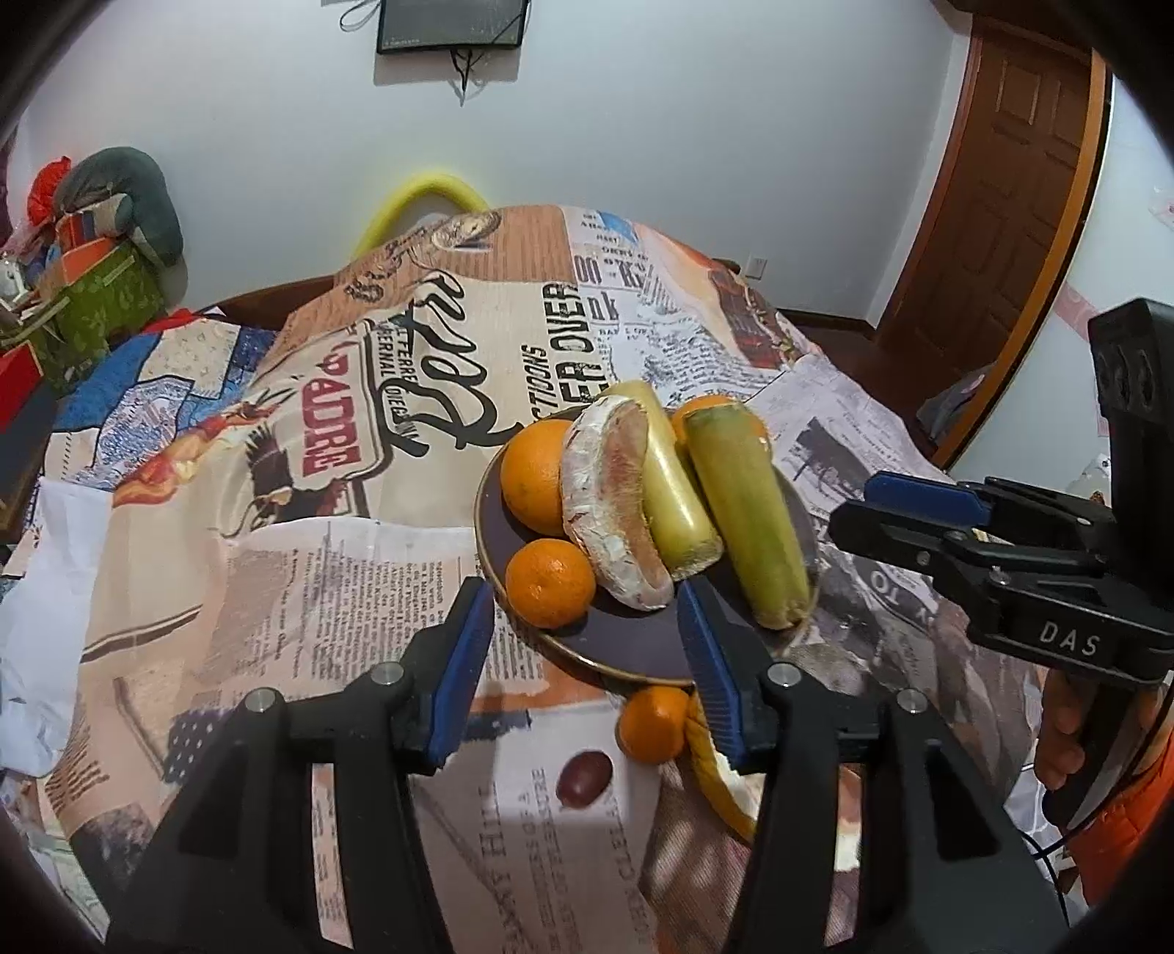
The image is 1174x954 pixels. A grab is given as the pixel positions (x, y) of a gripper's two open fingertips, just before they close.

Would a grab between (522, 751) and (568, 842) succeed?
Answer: No

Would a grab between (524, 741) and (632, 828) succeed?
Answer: Yes

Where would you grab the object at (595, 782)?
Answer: [[545, 749], [624, 808]]

